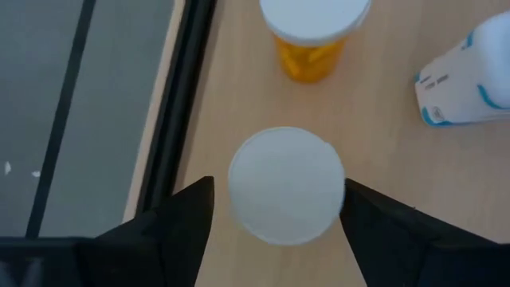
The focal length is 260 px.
The arm brings its fingertips to the white cap at pixel (285,171) by translating the gripper 0.0 in to the right, 0.6 in up and 0.5 in back.
The horizontal and vertical correction to target the white bottle at pixel (463,82) is 3.1 in to the right and 1.7 in up.
